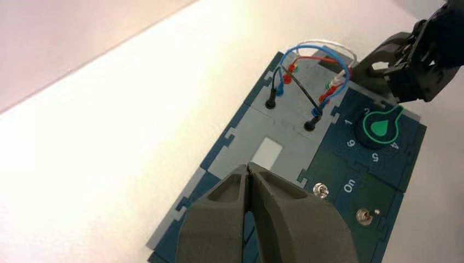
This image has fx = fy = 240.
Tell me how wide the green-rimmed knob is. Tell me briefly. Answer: Edge to edge, the green-rimmed knob spans 4.8 cm.
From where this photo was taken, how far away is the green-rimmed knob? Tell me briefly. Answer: From the lens, the green-rimmed knob is about 27.8 cm away.
